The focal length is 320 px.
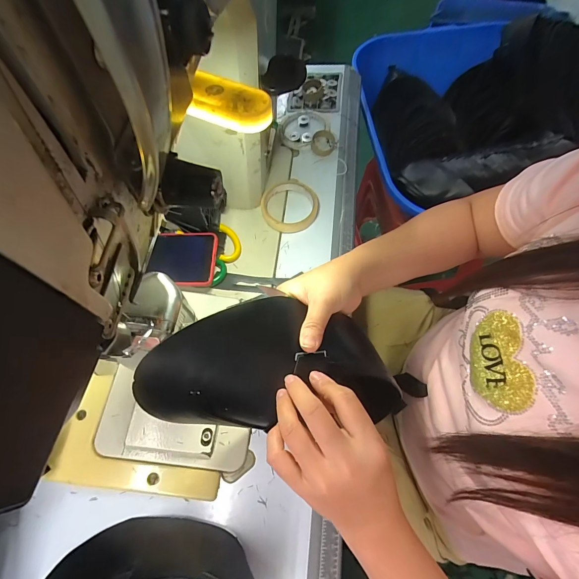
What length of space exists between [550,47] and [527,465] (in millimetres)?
873

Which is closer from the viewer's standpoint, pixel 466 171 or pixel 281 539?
pixel 281 539

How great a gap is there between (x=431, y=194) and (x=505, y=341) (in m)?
0.454

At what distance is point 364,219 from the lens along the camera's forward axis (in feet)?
4.157

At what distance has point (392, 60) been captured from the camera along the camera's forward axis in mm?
844

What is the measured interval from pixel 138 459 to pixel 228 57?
45.2 centimetres

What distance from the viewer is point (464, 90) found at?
0.821 m

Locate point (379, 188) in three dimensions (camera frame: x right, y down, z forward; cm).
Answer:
(33.2, -37.2, 117.0)

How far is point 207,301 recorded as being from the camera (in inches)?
17.48

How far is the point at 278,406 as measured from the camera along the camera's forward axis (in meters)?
0.265

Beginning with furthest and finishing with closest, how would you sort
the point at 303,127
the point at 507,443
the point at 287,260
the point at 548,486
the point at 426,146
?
the point at 426,146 > the point at 303,127 > the point at 287,260 > the point at 507,443 > the point at 548,486

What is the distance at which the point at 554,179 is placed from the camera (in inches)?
11.61

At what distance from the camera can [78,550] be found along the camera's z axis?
1.132ft

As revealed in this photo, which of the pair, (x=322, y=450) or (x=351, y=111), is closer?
(x=322, y=450)

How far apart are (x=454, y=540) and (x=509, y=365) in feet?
1.010

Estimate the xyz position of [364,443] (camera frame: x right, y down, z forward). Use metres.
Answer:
(0.052, 0.107, 0.222)

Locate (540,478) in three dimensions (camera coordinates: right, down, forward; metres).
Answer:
(0.163, 0.122, 0.207)

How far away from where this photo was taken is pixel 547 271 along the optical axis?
0.245 meters

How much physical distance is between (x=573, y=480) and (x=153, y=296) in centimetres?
30.7

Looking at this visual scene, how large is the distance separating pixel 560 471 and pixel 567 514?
0.023 meters

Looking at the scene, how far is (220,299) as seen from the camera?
45.0cm

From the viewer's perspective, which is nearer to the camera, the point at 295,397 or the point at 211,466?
the point at 295,397

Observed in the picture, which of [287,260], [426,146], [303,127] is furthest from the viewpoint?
[426,146]
